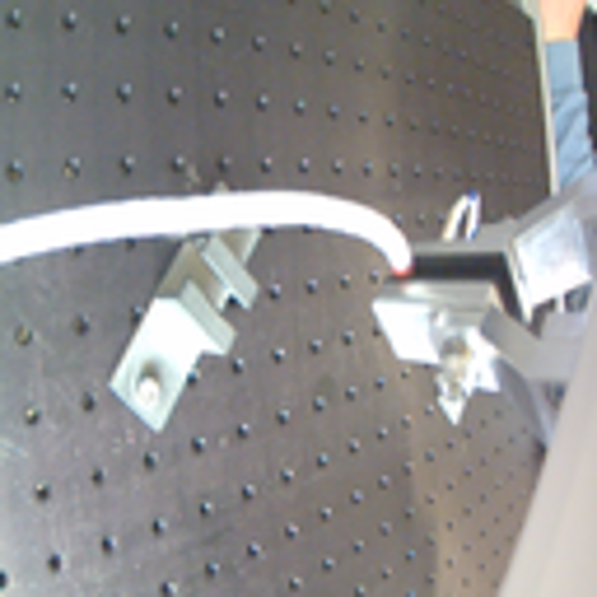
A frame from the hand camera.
Which of the spot at column 468, row 524 and the spot at column 48, row 72 is at the greater distance from the camera? Answer in a sentence.
The spot at column 468, row 524 is the more distant one.
Does the camera see the grey clip @ column 188, row 314 at a greater distance than the spot at column 324, row 431? Reply YES or NO.
NO
Judging from the image, how far is the grey clip @ column 188, row 314 from the spot at column 286, row 506 (cm)? Tell me briefly.
Best guess: 10.9 cm.
